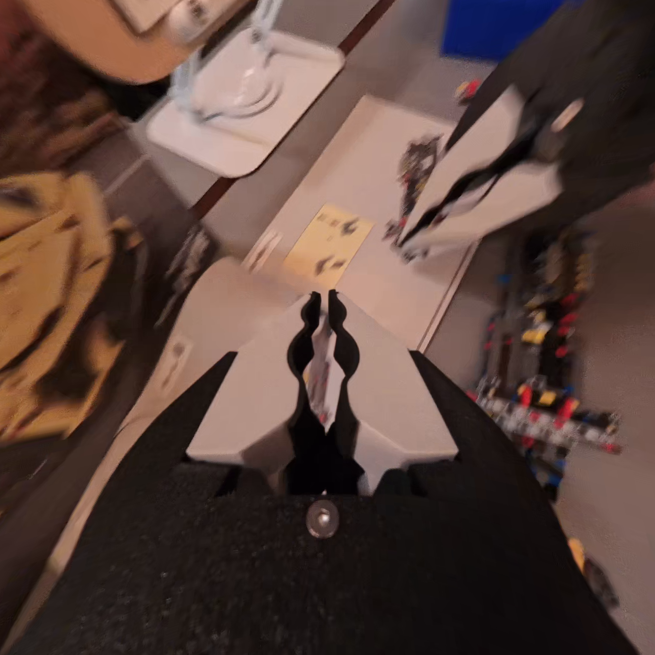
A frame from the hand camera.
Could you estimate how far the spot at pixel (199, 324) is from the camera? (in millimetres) The spot at pixel (199, 324) sits about 231 mm away.
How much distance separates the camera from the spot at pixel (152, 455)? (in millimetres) I'd estimate 64 mm.
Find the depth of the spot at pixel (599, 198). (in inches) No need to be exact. Roughly 5 in.
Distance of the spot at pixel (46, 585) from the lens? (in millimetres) Close to 207 mm.
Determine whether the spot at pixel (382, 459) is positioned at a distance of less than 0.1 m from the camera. yes
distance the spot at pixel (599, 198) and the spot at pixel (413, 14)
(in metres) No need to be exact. Roughly 0.42 m.
